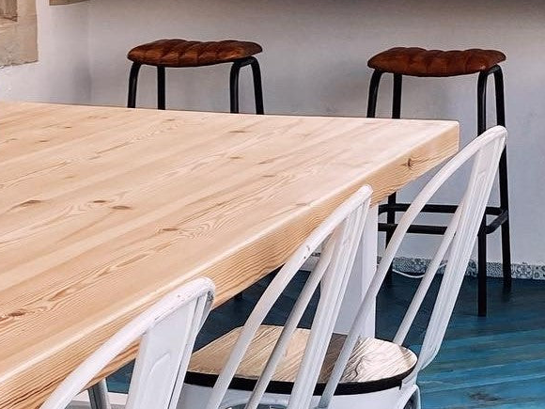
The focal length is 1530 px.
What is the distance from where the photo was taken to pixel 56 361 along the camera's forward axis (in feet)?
4.60

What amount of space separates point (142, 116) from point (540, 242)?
2.37 m

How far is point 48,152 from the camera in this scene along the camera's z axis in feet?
8.51

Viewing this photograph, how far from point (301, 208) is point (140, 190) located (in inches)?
10.6

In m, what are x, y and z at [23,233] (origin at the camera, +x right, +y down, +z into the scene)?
(-0.32, 0.04, 1.92)

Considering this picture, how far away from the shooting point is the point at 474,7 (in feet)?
16.5

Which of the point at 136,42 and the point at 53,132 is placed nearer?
the point at 53,132

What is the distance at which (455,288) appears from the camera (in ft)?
8.09

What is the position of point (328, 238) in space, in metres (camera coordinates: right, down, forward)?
(0.07, 0.04, 1.91)

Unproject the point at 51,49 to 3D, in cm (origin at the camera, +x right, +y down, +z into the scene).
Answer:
(-76, -53, 521)

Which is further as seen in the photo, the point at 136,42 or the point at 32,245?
the point at 136,42

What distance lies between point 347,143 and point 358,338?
1.44ft

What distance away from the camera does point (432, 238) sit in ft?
17.0

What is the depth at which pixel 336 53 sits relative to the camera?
5.20 m

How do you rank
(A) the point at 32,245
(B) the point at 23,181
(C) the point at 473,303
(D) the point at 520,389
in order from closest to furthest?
(A) the point at 32,245 < (B) the point at 23,181 < (D) the point at 520,389 < (C) the point at 473,303

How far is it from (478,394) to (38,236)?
2.12 meters

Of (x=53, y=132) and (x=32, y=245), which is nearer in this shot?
(x=32, y=245)

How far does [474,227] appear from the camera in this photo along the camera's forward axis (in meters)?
2.48

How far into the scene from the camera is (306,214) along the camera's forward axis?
207 cm

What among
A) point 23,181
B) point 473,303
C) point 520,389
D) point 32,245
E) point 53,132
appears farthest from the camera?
point 473,303

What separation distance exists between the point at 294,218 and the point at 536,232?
3.19 metres

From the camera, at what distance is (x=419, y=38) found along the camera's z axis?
5.10 metres

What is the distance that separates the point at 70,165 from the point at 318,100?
9.33 ft
